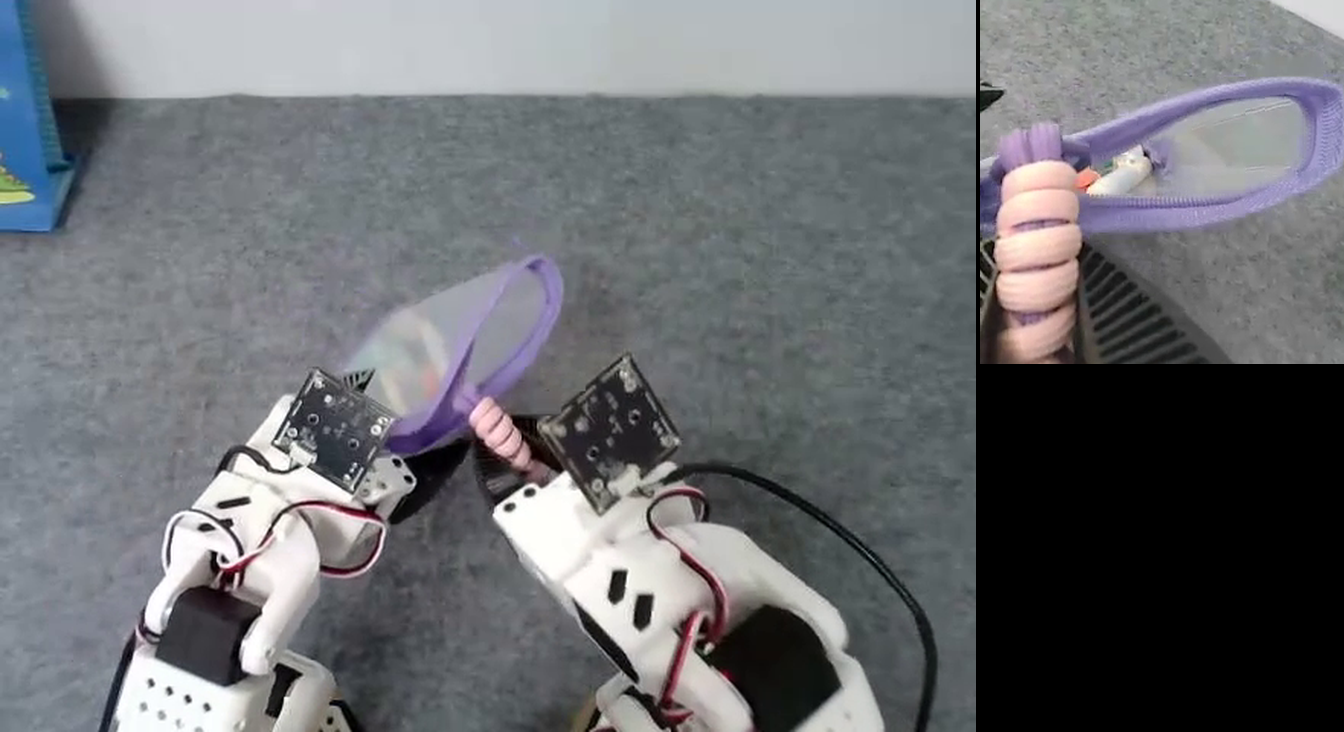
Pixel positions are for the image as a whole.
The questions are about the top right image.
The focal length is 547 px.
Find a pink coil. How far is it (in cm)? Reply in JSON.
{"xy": [1036, 196], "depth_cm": 10.3}
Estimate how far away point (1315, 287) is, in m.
0.334
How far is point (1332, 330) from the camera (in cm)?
31.9
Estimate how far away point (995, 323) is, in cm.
10.0
